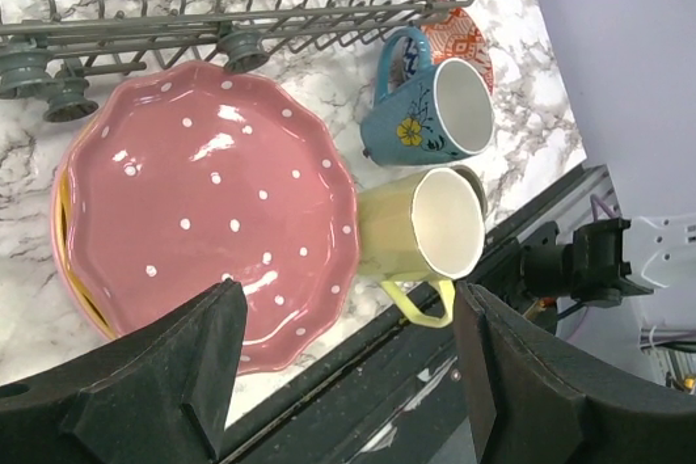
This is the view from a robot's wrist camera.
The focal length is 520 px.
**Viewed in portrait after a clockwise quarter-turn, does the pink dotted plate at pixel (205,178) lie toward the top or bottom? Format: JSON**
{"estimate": "top"}

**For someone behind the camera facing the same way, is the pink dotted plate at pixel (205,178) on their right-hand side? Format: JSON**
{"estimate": "no"}

